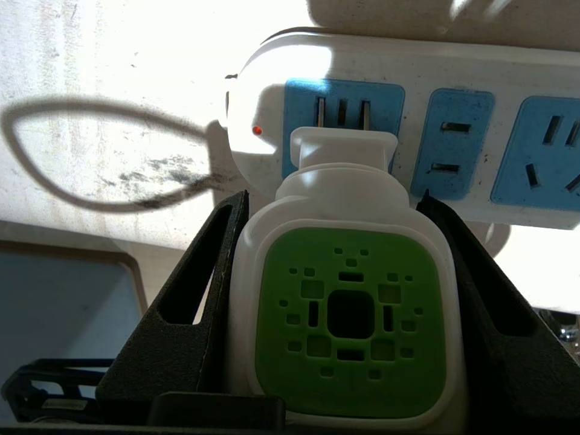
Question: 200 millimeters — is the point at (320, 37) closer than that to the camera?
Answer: Yes

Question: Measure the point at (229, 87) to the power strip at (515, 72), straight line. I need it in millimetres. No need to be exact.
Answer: Just about 97 millimeters.

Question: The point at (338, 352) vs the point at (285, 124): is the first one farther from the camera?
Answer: No

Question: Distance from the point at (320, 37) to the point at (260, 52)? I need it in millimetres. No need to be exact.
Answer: Approximately 20 millimeters.

